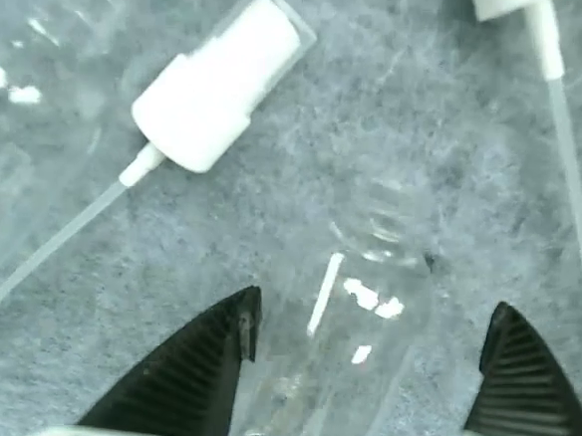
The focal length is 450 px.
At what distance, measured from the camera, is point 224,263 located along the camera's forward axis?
0.442 feet

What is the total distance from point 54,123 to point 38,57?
0.054 feet

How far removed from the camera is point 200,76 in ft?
0.319

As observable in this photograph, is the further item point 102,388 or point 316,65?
point 102,388

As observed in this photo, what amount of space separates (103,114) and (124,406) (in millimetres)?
73

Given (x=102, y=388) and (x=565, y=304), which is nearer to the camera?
(x=565, y=304)

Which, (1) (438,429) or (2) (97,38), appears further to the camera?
(1) (438,429)

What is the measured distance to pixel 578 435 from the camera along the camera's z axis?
2.91 inches

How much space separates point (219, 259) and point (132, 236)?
26 mm

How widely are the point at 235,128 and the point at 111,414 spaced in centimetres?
6.3

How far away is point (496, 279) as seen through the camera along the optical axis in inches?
5.15

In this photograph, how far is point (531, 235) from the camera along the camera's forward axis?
0.407 ft

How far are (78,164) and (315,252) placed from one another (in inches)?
2.75

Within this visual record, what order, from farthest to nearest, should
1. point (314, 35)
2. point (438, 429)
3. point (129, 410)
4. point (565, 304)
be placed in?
1. point (438, 429)
2. point (565, 304)
3. point (314, 35)
4. point (129, 410)

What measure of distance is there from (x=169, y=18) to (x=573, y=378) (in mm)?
161

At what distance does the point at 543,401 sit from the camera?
82 mm

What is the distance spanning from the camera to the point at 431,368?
0.480ft

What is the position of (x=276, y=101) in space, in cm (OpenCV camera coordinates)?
(-0.4, -3.0, 11.4)

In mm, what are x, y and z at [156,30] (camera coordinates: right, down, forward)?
(-32, -45, 109)

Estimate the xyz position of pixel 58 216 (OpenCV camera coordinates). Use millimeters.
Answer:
(-67, 0, 131)

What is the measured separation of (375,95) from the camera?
0.368 ft

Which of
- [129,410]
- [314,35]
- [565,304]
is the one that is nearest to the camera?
[129,410]

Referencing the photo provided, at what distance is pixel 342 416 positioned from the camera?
15.7 centimetres
